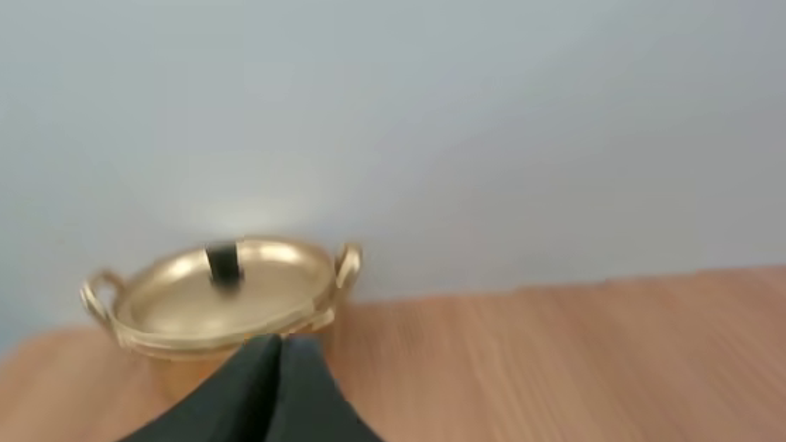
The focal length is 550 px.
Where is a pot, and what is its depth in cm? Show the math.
Location: (220, 300)
Opposite edges: (115, 340), (351, 283)
Apparent span = sqrt((351 - 115)^2 + (340 - 283)^2) = 243 px
True span ≈ 16.7 cm
Distance = focal length * true span / apparent span = 550 * 16.7 / 243 = 37.8 cm
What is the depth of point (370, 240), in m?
0.502
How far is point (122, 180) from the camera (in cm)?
48.9
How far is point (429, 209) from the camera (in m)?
0.489
